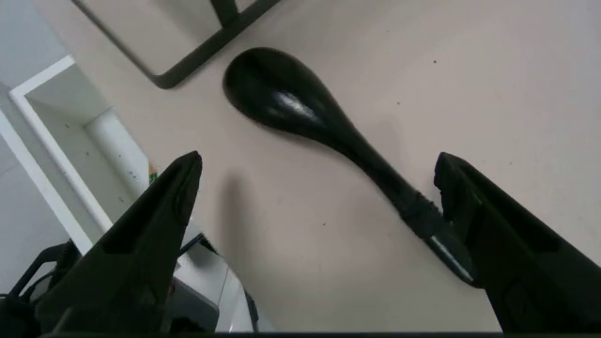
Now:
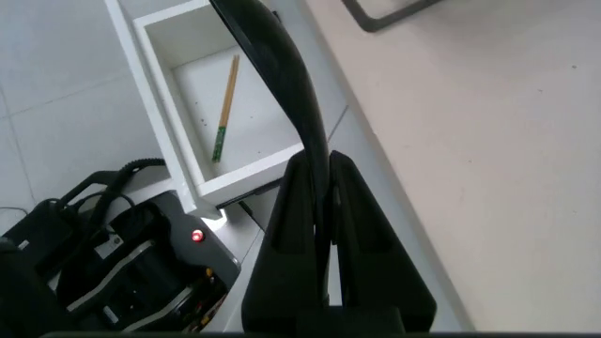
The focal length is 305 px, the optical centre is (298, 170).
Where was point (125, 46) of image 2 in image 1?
[0, 127]
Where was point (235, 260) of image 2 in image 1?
[211, 303]
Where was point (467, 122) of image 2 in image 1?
[315, 171]
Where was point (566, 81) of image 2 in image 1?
[435, 79]
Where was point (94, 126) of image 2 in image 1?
[41, 196]
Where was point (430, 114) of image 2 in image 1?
[265, 174]
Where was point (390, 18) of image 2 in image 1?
[182, 68]
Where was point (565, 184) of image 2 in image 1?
hidden
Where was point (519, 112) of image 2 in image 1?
[382, 137]
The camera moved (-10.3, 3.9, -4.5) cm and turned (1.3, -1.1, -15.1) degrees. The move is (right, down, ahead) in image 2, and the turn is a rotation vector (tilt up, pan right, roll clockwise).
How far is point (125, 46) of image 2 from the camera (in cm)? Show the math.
In image 1: (0, 127)
Lens distortion: small
Corrected for the turn = (0, 127) rotated by (-1.3, 1.1, 15.1) degrees = (33, 61)
Shift in x = 33 - 125 = -92 px
Pixels from centre = 33 - 298 = -265 px
Depth = (focal length * move right - pixels from centre * move ahead) / shift = (305 * (-10.3) - (-265) * (-4.5)) / (-92) = (-3141.5 - 1192.5) / (-92) = -4334 / (-92) = 47.1 cm
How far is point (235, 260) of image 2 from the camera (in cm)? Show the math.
In image 1: (211, 303)
Lens distortion: small
Corrected for the turn = (211, 303) rotated by (-1.3, 1.1, 15.1) degrees = (184, 284)
Shift in x = 184 - 235 = -51 px
Pixels from centre = 184 - 298 = -114 px
Depth = (focal length * move right - pixels from centre * move ahead) / shift = (305 * (-10.3) - (-114) * (-4.5)) / (-51) = (-3141.5 - 513) / (-51) = -3654.5 / (-51) = 71.7 cm
